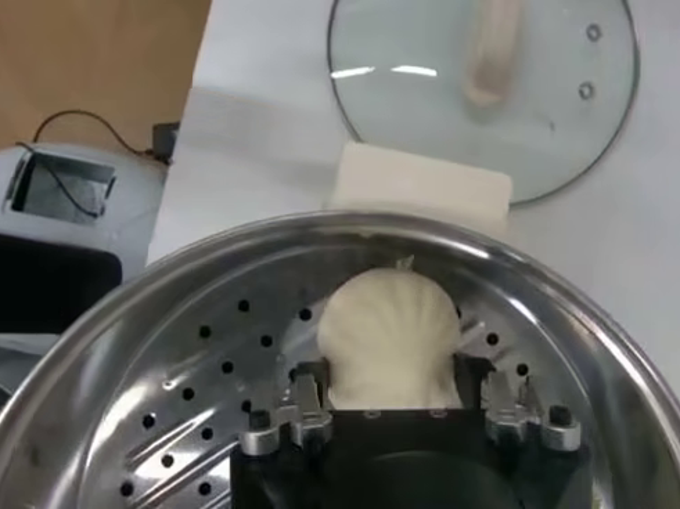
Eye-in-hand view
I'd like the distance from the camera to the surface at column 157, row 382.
About 24.6 centimeters from the camera.
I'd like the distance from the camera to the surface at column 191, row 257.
About 21.5 centimeters from the camera.
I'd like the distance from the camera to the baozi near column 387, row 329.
About 22.5 centimeters from the camera.
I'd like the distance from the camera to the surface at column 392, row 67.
About 41.3 centimeters from the camera.
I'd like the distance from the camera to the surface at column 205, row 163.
About 42.3 centimeters from the camera.
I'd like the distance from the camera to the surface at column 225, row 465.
About 24.4 centimeters from the camera.
